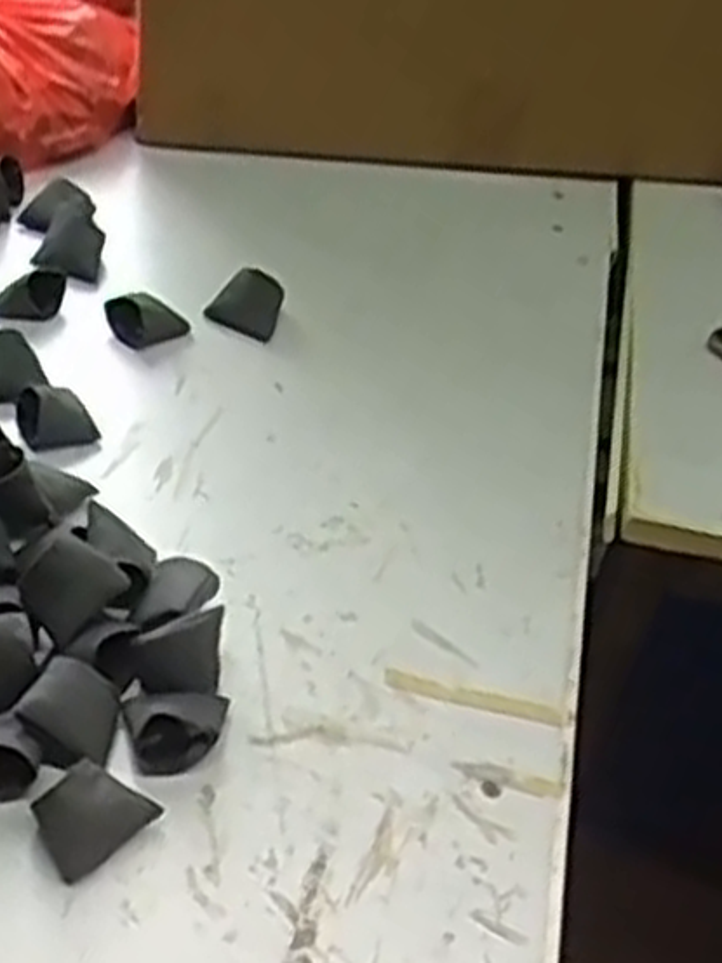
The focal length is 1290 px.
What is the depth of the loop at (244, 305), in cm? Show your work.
Edges: (209, 302), (276, 331)
Actual span: about 4.1 cm
Span in the image = sqrt((276 - 209)^2 + (331 - 302)^2) = 73 px
Depth = focal length * actual span / span in the image = 1290 * 4.1 / 73 = 72.5 cm
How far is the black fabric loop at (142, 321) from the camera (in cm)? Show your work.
Edges: (106, 322), (188, 322)
Actual span: about 4.6 cm
Span in the image = 188 - 106 = 82 px
Depth = focal length * actual span / span in the image = 1290 * 4.6 / 82 = 72.4 cm
